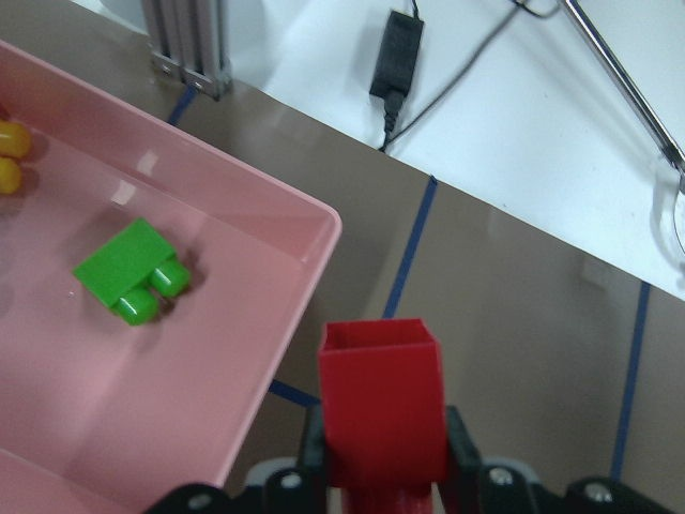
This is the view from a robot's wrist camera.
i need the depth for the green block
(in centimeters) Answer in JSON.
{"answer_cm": 35.6}
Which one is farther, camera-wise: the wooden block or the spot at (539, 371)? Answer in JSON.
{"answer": null}
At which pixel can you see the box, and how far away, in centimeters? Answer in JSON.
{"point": [321, 220], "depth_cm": 34.0}
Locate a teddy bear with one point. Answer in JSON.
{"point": null}
